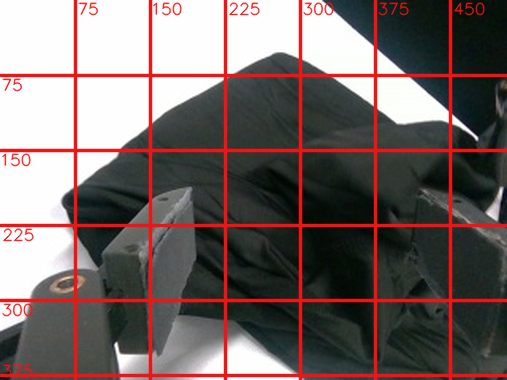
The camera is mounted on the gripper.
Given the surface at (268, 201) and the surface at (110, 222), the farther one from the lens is the surface at (268, 201).
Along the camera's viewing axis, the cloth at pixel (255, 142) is 19.7 centimeters out.
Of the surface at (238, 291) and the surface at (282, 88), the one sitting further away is the surface at (282, 88).
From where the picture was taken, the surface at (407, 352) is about 15.9 centimeters away.
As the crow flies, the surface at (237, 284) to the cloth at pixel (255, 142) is 8.7 centimeters.
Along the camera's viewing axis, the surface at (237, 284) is 14.1 centimeters out.
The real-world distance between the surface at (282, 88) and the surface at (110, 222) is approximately 16.8 centimeters.
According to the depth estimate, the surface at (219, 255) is 14.0 centimeters from the camera.
